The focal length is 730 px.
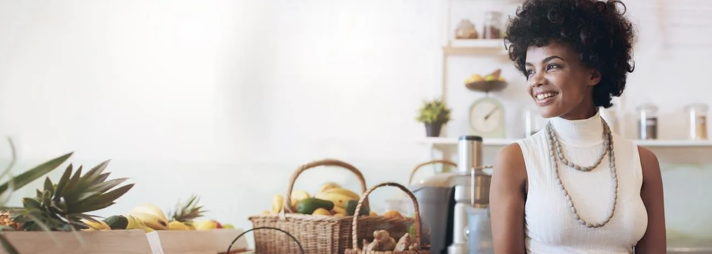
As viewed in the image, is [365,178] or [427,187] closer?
[427,187]

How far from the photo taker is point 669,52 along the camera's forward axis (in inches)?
141

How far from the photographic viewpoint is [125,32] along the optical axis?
3.84 meters

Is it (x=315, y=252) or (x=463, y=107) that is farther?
(x=463, y=107)

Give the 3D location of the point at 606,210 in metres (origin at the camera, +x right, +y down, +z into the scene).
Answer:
(0.50, 0.17, 1.47)

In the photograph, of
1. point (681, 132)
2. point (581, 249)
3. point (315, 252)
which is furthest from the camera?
point (681, 132)

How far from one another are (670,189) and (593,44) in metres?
2.28

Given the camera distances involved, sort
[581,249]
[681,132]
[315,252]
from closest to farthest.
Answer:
[581,249] → [315,252] → [681,132]

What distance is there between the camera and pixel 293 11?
3791 mm

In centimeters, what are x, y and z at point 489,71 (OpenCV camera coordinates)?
(66, -27, 362)

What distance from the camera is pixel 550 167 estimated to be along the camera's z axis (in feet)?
4.98

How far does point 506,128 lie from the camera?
3577mm

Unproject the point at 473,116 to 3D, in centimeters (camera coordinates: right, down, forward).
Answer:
(57, -5, 352)

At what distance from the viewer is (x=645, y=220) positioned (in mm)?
1497

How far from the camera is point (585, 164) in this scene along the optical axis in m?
1.53

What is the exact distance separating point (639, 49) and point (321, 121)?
1622 millimetres

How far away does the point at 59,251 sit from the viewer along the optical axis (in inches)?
40.8

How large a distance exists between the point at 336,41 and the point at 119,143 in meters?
1.24

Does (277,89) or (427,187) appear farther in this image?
(277,89)

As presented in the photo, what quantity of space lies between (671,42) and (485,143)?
3.53 feet

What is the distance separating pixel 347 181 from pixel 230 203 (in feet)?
2.01

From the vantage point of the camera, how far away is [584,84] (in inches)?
60.9

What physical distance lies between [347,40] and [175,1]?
927 millimetres
